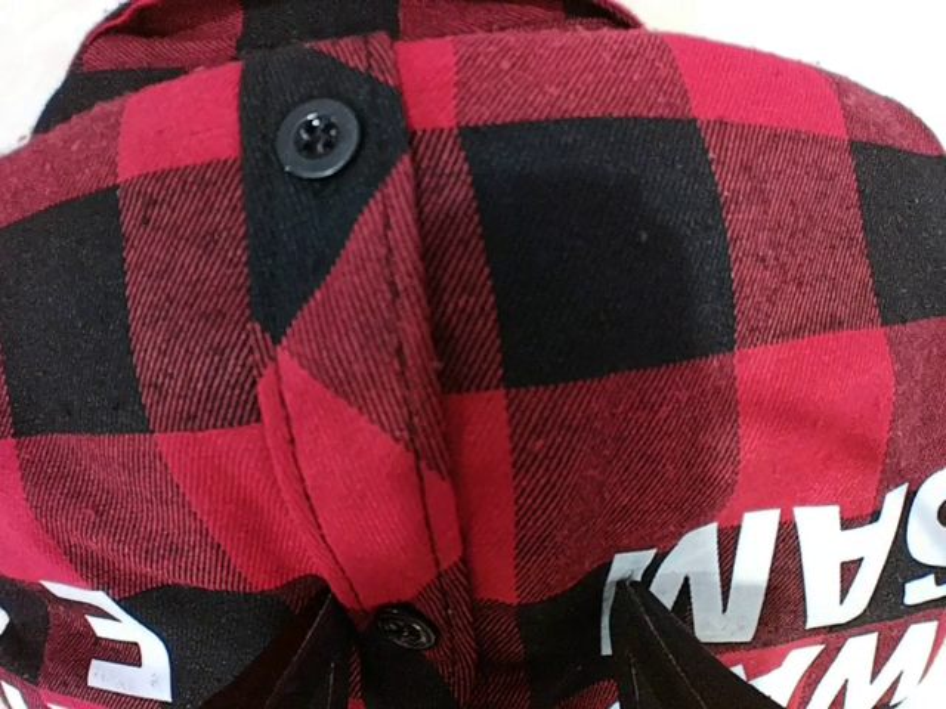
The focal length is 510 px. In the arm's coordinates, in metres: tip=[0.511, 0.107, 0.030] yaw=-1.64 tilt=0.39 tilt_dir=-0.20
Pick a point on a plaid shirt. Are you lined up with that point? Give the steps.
Plaid shirt: at (591, 266)
Spot straight below the gripper: (481, 612)
Offset right in the picture ≈ 0.018 m
Offset up in the picture ≈ 0.066 m
Picture right, in the arm's axes = (cos(yaw), sin(yaw)) = (cos(-1.64), sin(-1.64)) = (-0.069, -0.998)
Picture up, in the arm's axes = (-sin(yaw), cos(yaw)) = (0.998, -0.069)
Move = offset right × picture right + offset up × picture up = 0.018 × (-0.069, -0.998) + 0.066 × (0.998, -0.069) = (0.065, -0.023) m
New position = tip + move = (0.511, 0.107) + (0.065, -0.023) = (0.576, 0.084) m
Length of the move = √(0.065² + (-0.023)²) = 0.069 m
Lined up (within 0.02 m)? 0.069 ≥ 0.02, so no
